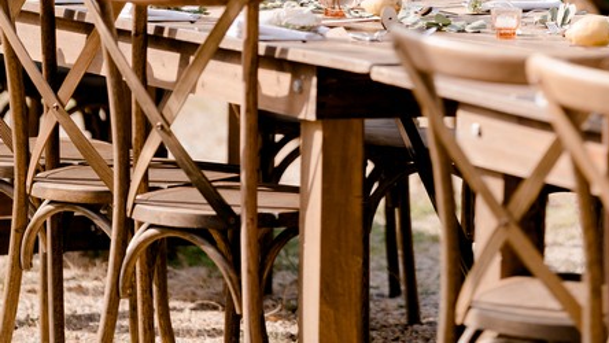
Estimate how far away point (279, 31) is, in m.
6.936
